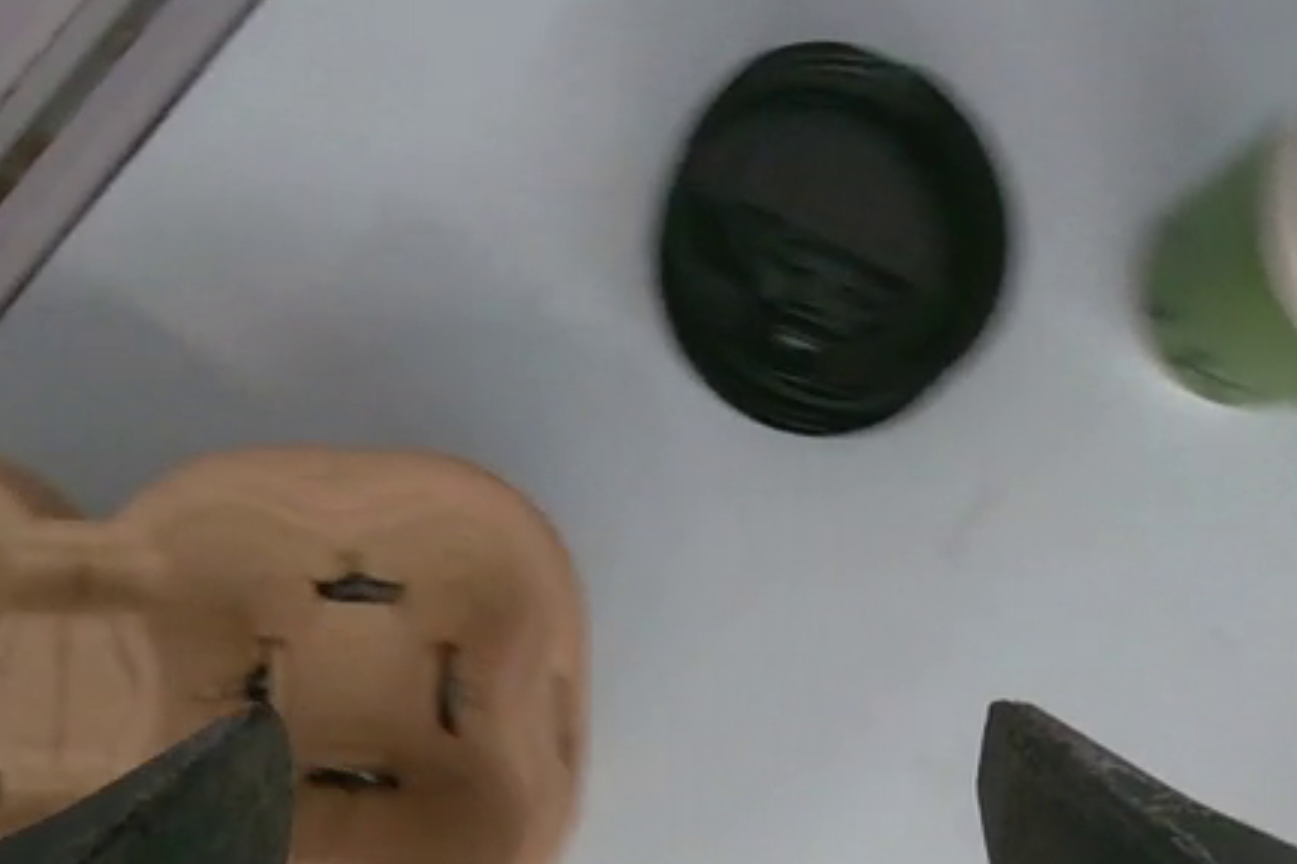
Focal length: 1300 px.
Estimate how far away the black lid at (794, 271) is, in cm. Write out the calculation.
True size ≈ 9.6 cm
Endpoints: (698, 368), (957, 109)
Size in pixels = √((957 − 698)² + (368 − 109)²) = 366 px
Distance from the camera = focal length × true size / size in pixels = 1300 × 9.6 / 366 = 34.1 cm
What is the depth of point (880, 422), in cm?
33.7
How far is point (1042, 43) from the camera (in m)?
0.373
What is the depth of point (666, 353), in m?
0.361
